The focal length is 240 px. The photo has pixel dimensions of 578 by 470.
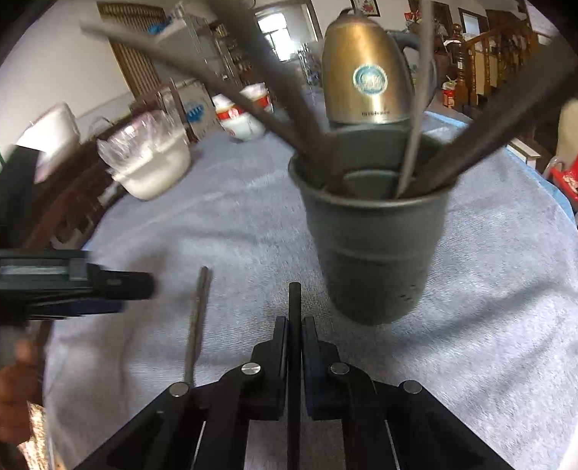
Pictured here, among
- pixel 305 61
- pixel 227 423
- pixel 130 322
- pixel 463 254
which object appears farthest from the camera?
pixel 305 61

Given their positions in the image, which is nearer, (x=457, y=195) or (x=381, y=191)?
(x=381, y=191)

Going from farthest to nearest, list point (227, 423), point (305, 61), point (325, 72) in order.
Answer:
point (305, 61)
point (325, 72)
point (227, 423)

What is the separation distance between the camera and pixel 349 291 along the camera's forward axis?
0.12 metres

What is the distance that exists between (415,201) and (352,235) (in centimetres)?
2.8

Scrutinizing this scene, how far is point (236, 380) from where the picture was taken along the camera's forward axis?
0.07 m

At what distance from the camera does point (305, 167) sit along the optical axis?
4.15 inches

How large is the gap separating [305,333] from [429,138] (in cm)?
11.7

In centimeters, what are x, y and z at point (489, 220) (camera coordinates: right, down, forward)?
(19.7, -2.1, 16.8)

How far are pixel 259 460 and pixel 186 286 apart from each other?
0.545 feet

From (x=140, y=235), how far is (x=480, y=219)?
44.2cm

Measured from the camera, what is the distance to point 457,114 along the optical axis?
6.540 ft

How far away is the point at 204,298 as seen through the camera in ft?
0.62

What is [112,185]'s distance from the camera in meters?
0.52

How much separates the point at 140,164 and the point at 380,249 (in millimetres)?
418

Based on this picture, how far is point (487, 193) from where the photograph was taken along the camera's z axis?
0.19 meters

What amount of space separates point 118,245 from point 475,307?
470 mm

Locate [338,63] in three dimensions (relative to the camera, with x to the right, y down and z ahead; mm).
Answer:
(73, -267, 284)

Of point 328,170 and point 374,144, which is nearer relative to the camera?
point 328,170

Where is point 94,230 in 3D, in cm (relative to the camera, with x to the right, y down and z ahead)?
(-48.7, -2.8, 44.0)

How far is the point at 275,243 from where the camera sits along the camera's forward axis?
217 mm

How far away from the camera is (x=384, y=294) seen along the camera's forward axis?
11.1 cm
